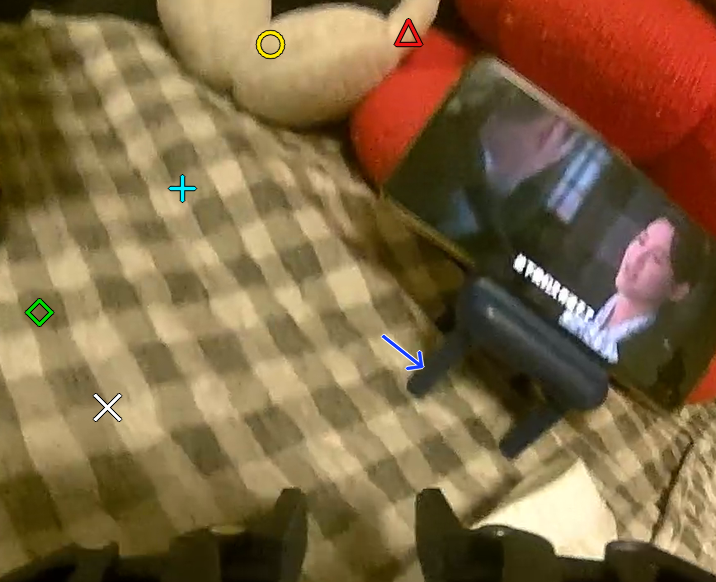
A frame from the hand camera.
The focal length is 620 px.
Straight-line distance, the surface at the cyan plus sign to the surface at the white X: 4.9 inches.
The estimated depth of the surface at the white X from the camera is 7.1 inches.
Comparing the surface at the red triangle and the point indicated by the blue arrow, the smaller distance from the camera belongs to the point indicated by the blue arrow.
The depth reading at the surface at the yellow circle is 12.7 inches.
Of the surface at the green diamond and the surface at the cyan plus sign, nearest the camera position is the surface at the green diamond.
